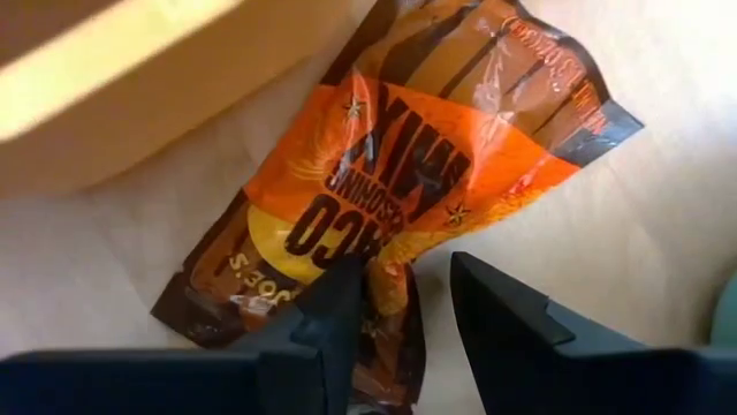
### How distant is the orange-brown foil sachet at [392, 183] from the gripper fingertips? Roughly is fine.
I estimate 3 cm.

